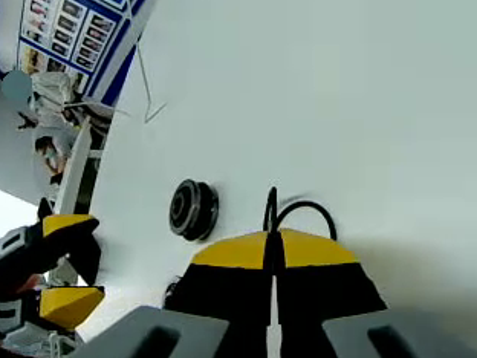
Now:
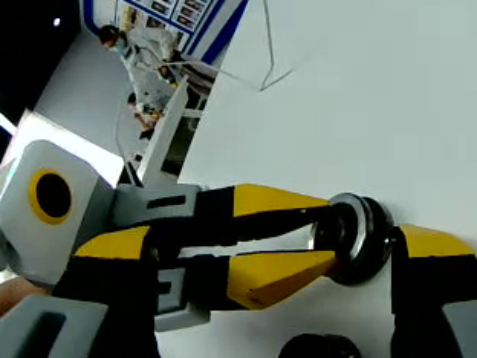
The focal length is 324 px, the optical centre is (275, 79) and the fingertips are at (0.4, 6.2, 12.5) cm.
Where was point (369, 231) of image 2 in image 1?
[195, 206]
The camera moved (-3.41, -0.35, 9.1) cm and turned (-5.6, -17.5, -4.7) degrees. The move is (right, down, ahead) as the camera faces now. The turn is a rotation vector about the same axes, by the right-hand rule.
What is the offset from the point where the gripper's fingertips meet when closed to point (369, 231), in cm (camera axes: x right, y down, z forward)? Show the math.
Match in image 1: (195, 206)
Lens distortion: too large to triangulate
Estimated depth ≈ 12.1 cm
Right of the camera ≈ 3.9 cm
Down from the camera ≈ 6.4 cm
Offset = (right, down, depth) − fingertips = (3.9, 6.4, 12.1) − (0.4, 6.2, 12.5) = (3.5, 0.2, -0.4) cm
Would closing now pinch that exact spot? maybe
